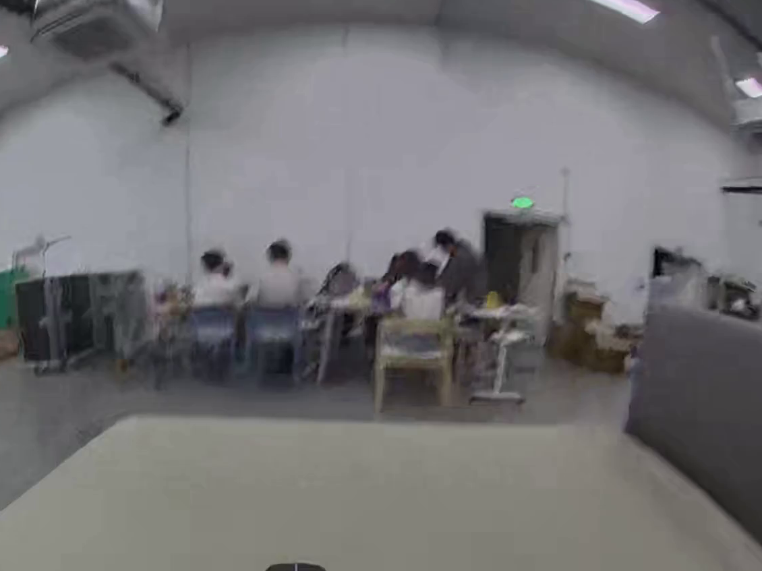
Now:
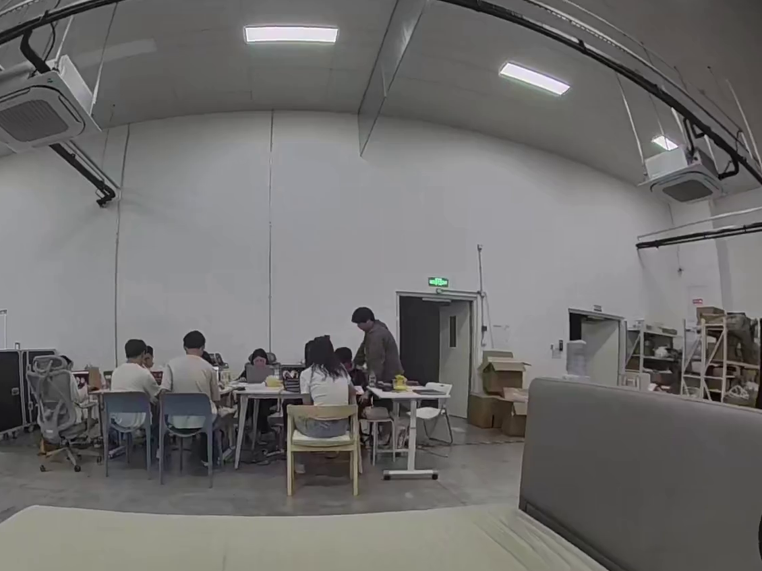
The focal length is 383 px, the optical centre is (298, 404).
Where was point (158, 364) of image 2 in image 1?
[240, 278]
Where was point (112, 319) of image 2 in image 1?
[184, 238]
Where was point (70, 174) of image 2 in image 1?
[132, 97]
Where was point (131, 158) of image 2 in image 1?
[196, 76]
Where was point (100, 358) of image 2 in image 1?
[174, 277]
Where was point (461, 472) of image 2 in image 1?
[544, 401]
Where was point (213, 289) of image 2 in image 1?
[290, 204]
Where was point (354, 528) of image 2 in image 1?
[478, 438]
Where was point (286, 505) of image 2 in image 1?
[377, 420]
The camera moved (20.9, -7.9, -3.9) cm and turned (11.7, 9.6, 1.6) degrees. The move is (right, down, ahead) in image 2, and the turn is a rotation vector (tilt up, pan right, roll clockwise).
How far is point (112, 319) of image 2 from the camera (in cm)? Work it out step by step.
In image 1: (184, 238)
Lens distortion: too large to triangulate
Depth by eye ≈ 574.5 cm
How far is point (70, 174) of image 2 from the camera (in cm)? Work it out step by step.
In image 1: (132, 97)
Lens distortion: too large to triangulate
Depth by eye ≈ 534.2 cm
